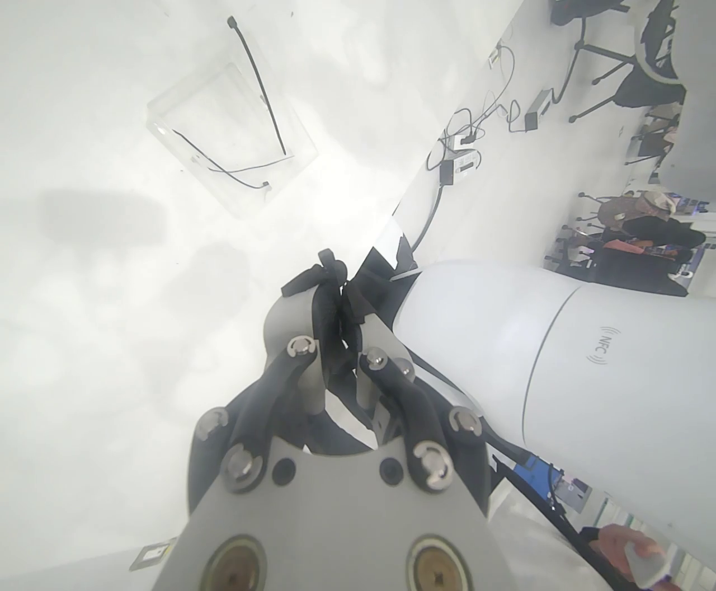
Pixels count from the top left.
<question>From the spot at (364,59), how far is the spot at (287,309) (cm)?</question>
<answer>~32.1 cm</answer>
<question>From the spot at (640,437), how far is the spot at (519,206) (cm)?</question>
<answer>~252.2 cm</answer>
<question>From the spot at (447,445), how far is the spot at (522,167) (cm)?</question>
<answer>~258.1 cm</answer>
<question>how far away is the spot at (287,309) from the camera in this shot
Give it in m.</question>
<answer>~0.107 m</answer>
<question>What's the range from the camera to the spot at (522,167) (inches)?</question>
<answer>~78.1 in</answer>
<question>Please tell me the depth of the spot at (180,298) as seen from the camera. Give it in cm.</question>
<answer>~24.0 cm</answer>
